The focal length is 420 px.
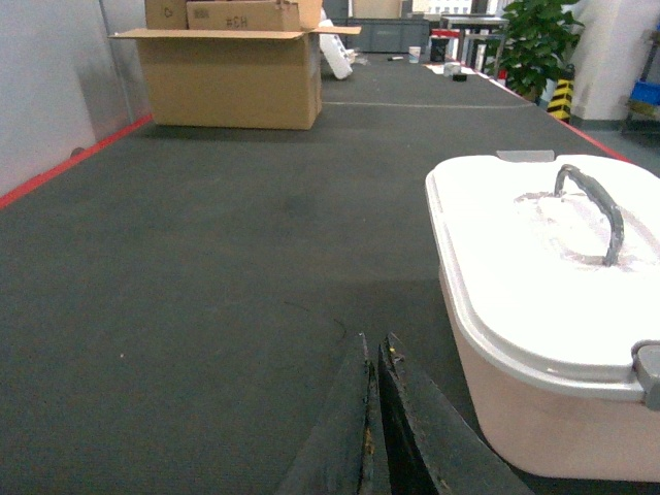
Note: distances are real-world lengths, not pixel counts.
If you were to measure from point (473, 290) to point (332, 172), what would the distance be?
2.145 ft

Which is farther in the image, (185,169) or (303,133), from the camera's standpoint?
(303,133)

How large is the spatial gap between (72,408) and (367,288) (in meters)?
0.337

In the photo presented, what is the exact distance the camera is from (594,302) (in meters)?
0.261

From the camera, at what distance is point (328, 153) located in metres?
0.997

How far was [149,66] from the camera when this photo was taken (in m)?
1.086

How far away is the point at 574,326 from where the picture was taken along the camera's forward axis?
0.799 ft

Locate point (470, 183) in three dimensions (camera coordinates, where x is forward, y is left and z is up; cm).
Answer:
(43.0, -13.9, 7.7)

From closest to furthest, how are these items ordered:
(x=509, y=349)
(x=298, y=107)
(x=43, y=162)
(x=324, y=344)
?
(x=509, y=349) → (x=324, y=344) → (x=43, y=162) → (x=298, y=107)

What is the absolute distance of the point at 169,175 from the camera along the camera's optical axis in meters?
0.878

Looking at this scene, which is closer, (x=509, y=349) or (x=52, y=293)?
(x=509, y=349)

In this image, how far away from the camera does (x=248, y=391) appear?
40.0 centimetres

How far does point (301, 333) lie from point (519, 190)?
273 mm

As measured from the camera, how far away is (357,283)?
0.544 m

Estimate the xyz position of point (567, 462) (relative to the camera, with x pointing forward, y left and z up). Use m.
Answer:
(0.297, -0.167, -0.149)

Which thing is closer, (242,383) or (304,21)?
(242,383)

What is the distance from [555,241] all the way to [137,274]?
1.662ft

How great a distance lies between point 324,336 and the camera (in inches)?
18.12

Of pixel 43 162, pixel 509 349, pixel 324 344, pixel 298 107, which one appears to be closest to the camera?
pixel 509 349

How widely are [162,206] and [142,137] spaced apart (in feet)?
1.524

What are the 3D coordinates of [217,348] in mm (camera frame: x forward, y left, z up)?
(447, 128, -98)

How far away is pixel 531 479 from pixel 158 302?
0.436 meters

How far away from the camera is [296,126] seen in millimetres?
1159
